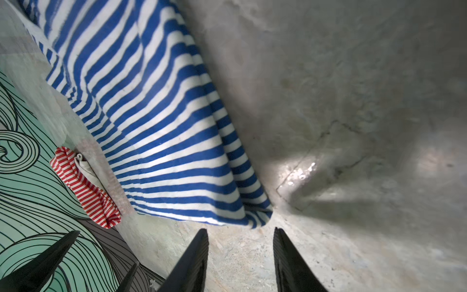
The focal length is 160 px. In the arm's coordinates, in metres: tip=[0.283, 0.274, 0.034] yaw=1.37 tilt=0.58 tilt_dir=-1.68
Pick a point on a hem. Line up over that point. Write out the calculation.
Hem: pixel (258, 219)
Spot straight below the gripper: (247, 222)
Offset right in the picture ≈ 0.006 m
Offset up in the picture ≈ 0.002 m
Picture right, in the arm's axes = (cos(yaw), sin(yaw)) = (cos(1.37), sin(1.37)) = (0.199, 0.980)
Picture up, in the arm's axes = (-sin(yaw), cos(yaw)) = (-0.980, 0.199)
Move = offset right × picture right + offset up × picture up = 0.006 × (0.199, 0.980) + 0.002 × (-0.980, 0.199) = (-0.001, 0.006) m
New position = tip + move = (0.283, 0.274) + (-0.001, 0.006) = (0.282, 0.280) m
Distance to move = √((-0.001)² + 0.006²) = 0.006 m
Lined up before the move (within 0.02 m)? 0.006 < 0.02, so yes
